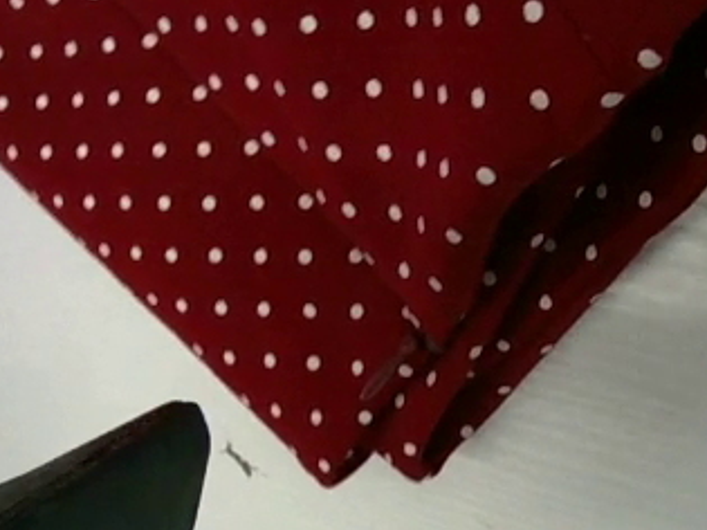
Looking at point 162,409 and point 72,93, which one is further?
point 72,93

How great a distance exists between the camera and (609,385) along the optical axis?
0.626ft

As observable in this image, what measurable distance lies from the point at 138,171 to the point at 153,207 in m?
0.01

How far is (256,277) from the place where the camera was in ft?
0.69

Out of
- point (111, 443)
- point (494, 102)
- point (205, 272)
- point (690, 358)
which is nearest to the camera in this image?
point (111, 443)

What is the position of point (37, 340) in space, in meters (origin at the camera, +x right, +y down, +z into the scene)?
(-0.105, 0.026, 0.316)

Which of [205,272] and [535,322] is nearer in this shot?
[535,322]

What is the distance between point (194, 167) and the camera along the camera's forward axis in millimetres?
220

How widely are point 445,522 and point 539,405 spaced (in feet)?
0.17

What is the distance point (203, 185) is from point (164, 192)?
12 millimetres

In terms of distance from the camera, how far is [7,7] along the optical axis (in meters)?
0.24

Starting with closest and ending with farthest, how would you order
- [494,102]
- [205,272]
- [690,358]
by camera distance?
1. [494,102]
2. [690,358]
3. [205,272]

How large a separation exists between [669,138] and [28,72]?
168 millimetres

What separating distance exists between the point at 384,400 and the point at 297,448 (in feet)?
0.10

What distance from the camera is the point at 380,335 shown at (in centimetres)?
19.2

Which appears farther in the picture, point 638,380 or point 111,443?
point 638,380

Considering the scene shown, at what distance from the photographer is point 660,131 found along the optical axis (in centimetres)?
15.5

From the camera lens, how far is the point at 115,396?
0.988ft

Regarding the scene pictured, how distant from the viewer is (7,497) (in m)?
0.10

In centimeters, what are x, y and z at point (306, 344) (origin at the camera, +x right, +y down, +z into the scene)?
(-1.0, 1.8, 20.4)

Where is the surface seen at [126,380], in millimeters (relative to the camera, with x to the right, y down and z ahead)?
(-71, 37, 295)

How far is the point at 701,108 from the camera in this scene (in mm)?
149

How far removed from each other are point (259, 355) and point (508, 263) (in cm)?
6.9
